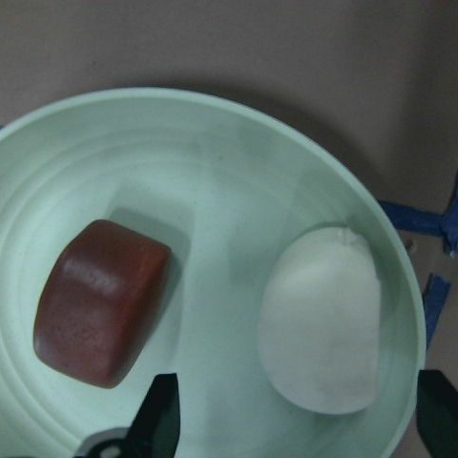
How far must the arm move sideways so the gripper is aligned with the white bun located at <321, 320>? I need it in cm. Approximately 0.8 centimeters to the right.
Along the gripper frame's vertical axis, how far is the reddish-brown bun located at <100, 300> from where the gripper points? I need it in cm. Should be 3.4 centimeters up.
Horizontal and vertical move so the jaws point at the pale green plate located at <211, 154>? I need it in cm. Move 3.2 centimeters to the left and 8.5 centimeters up.
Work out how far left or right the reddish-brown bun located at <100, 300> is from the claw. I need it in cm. From here, 6.8 centimeters to the left.
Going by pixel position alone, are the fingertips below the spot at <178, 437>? No.
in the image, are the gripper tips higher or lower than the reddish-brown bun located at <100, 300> The gripper tips are lower in the image.
